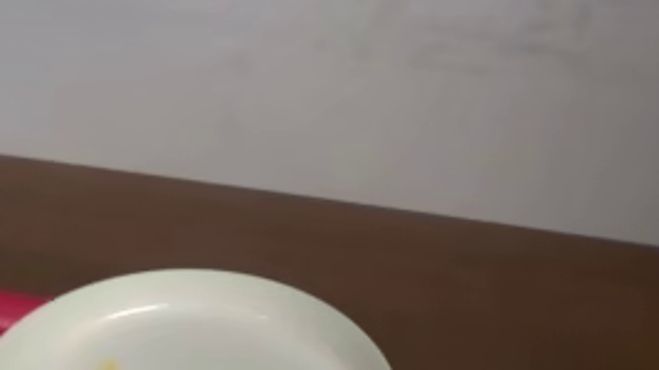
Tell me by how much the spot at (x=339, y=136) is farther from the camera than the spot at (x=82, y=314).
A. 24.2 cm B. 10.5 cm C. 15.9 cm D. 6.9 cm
A.
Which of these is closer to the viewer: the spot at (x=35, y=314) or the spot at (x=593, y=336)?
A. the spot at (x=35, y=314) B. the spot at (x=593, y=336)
A.
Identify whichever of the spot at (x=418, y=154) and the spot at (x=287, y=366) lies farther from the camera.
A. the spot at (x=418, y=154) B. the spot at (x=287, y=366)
A.
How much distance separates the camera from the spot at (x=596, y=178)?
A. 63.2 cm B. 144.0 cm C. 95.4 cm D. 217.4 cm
A.
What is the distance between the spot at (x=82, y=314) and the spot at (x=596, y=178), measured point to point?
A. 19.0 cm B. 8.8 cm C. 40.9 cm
C.
